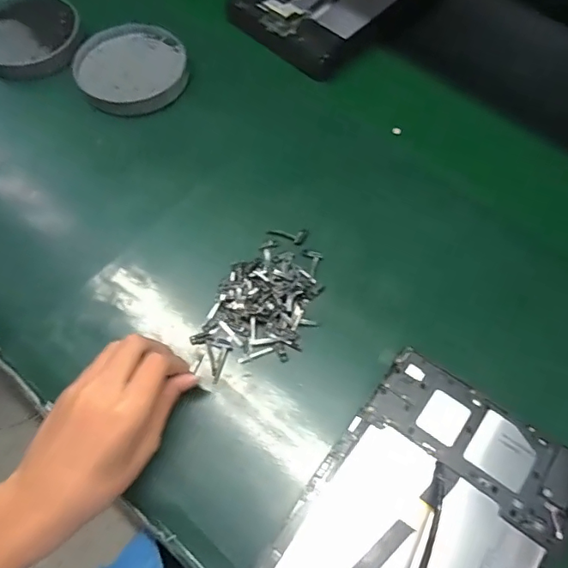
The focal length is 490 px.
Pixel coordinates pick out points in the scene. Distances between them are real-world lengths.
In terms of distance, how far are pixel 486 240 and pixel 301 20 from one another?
0.314 meters

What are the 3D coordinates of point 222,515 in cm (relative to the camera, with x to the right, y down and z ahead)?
(-4.2, 16.3, 34.4)

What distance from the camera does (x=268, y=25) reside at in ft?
1.797

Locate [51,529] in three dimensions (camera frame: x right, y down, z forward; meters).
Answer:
(-0.143, 0.153, 0.308)

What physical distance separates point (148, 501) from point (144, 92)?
1.310ft

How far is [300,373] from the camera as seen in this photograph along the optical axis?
0.390m

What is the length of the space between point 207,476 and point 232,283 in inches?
6.03

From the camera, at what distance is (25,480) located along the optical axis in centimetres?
31.4

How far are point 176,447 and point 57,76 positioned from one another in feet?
1.324

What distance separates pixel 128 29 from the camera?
0.569 meters

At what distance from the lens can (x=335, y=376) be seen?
389mm

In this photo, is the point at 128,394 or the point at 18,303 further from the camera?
the point at 18,303

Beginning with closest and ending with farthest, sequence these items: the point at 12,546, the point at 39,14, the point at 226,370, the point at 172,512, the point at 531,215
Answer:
the point at 12,546 → the point at 172,512 → the point at 226,370 → the point at 531,215 → the point at 39,14

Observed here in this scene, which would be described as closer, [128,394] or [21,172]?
[128,394]

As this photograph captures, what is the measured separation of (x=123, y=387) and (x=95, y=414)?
2.4 cm

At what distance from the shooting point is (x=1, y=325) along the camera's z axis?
1.357ft

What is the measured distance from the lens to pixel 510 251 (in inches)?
18.27

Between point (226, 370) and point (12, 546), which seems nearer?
point (12, 546)

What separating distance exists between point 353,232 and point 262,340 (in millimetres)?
139

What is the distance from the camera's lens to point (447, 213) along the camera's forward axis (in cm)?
47.7

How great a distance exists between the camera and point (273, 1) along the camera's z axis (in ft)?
1.867

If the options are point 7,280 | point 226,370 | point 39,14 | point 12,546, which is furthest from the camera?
point 39,14

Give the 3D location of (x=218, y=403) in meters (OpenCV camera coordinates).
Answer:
(-0.049, 0.093, 0.381)
